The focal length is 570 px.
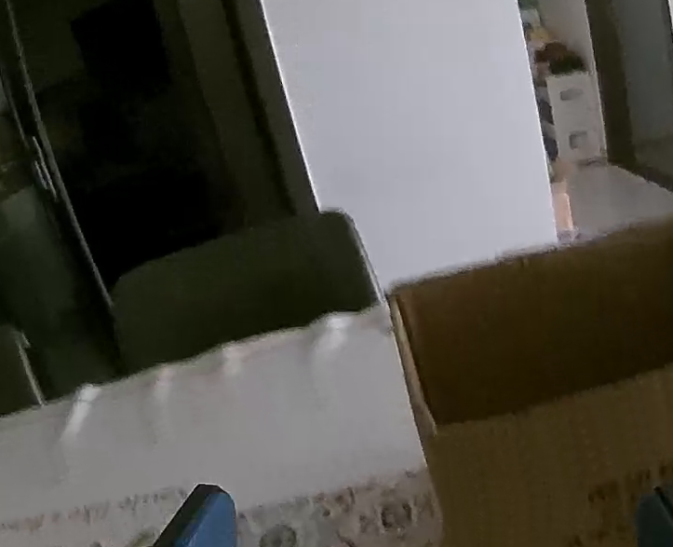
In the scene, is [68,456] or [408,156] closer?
[68,456]

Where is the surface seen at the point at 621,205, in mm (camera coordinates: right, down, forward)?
(1406, -370, 2604)

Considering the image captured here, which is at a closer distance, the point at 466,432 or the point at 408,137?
the point at 466,432

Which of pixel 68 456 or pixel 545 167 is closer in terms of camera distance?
pixel 68 456

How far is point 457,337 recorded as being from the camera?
1.162 feet

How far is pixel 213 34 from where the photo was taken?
1.371 metres

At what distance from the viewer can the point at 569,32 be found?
3.302 meters

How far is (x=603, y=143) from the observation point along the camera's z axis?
10.822 ft

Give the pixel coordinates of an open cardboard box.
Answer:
(630, 374)

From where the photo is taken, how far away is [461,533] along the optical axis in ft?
0.778

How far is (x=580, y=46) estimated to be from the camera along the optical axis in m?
3.210

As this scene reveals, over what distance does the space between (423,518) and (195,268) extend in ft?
1.607

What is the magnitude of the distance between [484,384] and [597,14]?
3.356 meters

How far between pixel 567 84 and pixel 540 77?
227 millimetres

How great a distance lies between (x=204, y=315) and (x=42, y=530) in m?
0.351

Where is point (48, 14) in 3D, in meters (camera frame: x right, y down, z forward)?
(-0.822, -0.726, 1.336)

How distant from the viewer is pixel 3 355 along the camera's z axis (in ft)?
2.444

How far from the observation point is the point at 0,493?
1.810 feet
